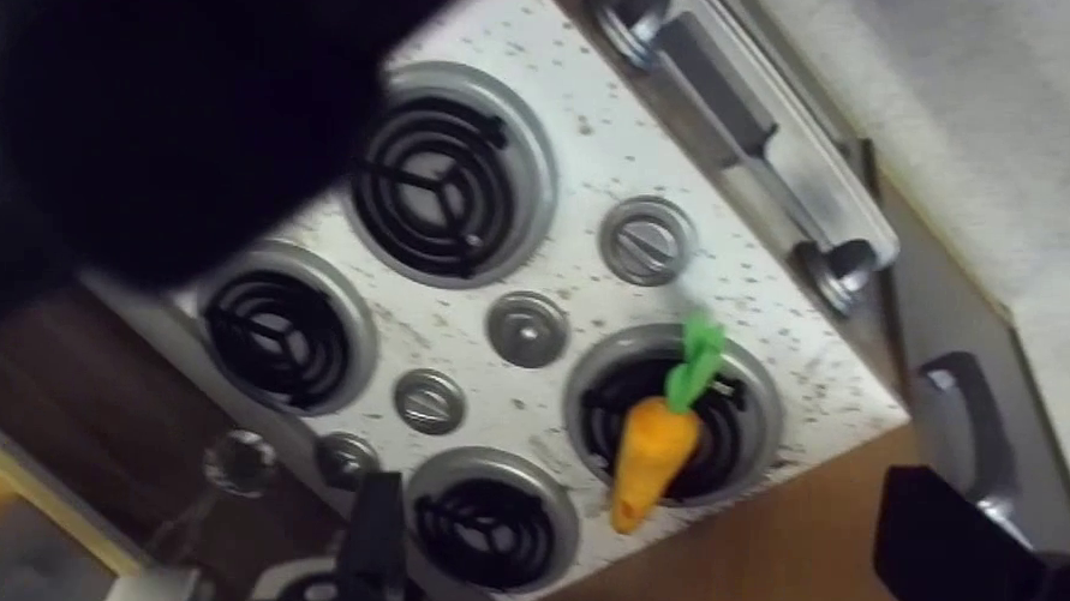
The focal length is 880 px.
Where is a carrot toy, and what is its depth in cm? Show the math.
Position in the image: (662, 430)
Endpoints: (634, 407), (696, 446)
Size in pixels = √((696 - 634)² + (446 - 407)²) = 73 px
Physical size ≈ 4.2 cm
Depth = focal length × physical size / size in pixels = 880 × 4.2 / 73 = 50.6 cm
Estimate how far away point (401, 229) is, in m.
0.531
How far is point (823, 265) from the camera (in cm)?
50.2
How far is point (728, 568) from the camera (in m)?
0.509
